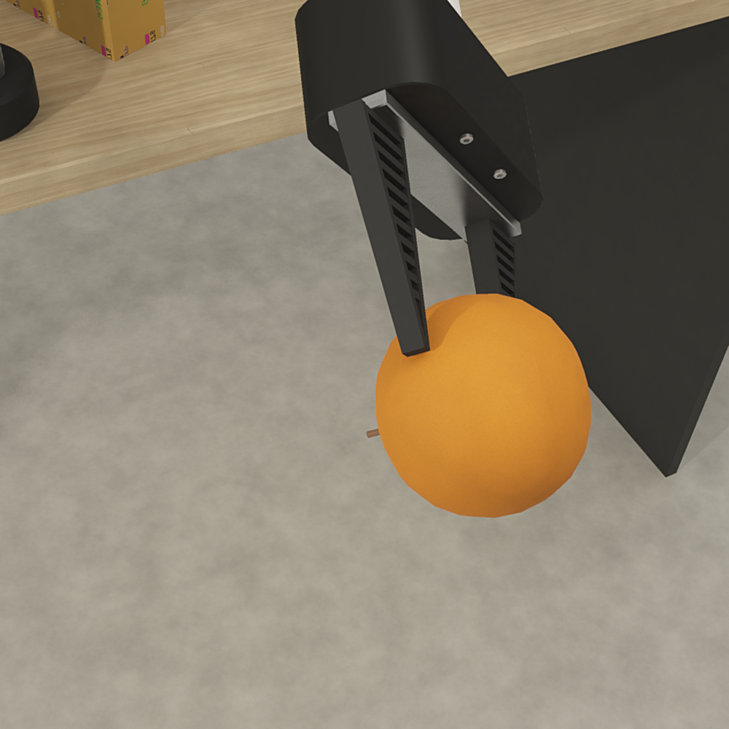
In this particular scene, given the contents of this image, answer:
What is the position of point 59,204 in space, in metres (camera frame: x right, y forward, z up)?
(-0.546, 2.022, 0.286)

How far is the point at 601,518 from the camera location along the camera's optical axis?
1.61 meters

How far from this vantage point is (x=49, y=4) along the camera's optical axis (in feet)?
2.98

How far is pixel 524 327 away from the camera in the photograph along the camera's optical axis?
0.38 meters

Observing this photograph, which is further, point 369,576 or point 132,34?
point 369,576

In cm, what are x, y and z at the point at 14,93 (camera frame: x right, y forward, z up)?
(-24.9, 80.5, 19.3)

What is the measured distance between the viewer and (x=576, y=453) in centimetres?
39.0

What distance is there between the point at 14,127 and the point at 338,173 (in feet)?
4.35

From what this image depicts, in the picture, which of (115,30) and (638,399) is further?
(638,399)

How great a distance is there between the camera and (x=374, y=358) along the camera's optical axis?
5.916ft

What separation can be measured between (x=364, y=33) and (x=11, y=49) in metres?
0.53

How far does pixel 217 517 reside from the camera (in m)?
1.58

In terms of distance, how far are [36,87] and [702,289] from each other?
91.8 cm

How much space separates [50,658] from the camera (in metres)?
1.43

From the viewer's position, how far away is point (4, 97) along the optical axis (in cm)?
80.0

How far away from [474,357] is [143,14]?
0.62 meters

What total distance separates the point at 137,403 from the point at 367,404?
1.147 feet

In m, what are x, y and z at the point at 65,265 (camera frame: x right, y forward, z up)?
(-0.506, 1.916, 0.167)

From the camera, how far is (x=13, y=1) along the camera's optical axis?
37.00 inches

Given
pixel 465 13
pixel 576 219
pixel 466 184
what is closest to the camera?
pixel 466 184

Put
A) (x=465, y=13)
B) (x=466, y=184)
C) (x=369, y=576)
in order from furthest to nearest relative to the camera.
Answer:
(x=369, y=576)
(x=465, y=13)
(x=466, y=184)

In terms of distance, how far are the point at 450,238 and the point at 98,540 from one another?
1.16 m
